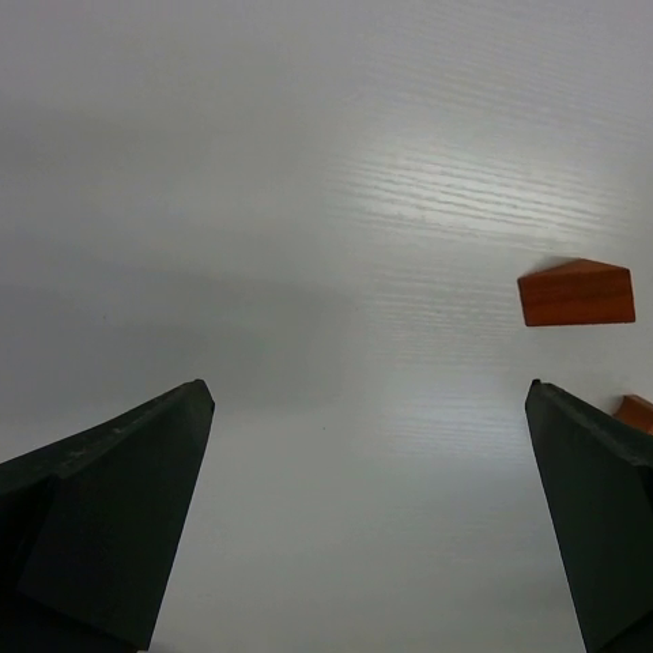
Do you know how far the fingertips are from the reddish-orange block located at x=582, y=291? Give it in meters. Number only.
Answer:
0.175
